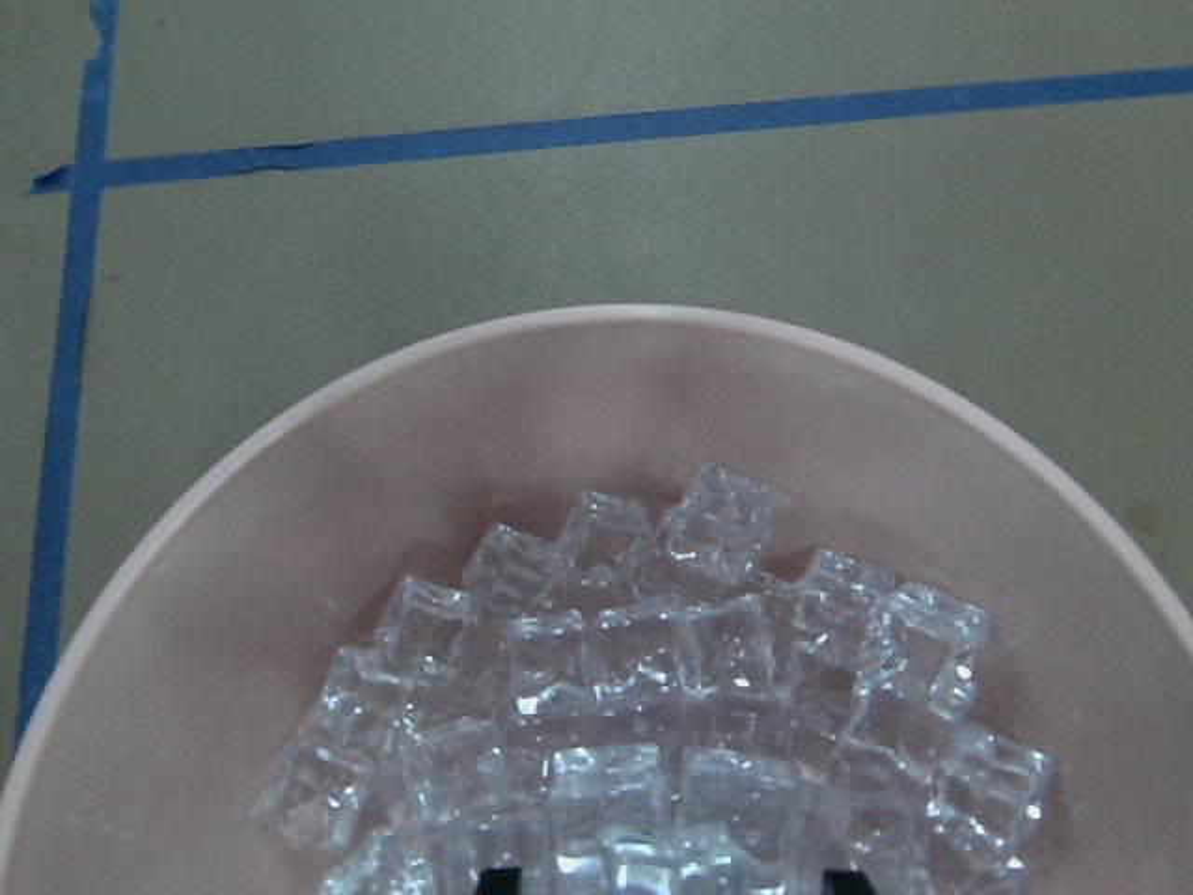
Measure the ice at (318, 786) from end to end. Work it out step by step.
True size ≈ 2.2 cm
Edge pixels: (295, 845), (334, 750)
Size in pixels = √((334 − 295)² + (845 − 750)²) = 103 px
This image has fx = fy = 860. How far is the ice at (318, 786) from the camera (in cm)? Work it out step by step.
Depth = focal length × true size ÷ size in pixels = 860 × 2.2 ÷ 103 = 18.4 cm
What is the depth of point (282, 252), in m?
0.270
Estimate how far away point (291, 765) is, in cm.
19.2
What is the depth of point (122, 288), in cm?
26.8
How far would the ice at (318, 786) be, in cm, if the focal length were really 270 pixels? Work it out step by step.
Depth = focal length × true size ÷ size in pixels = 270 × 2.2 ÷ 103 = 5.8 cm
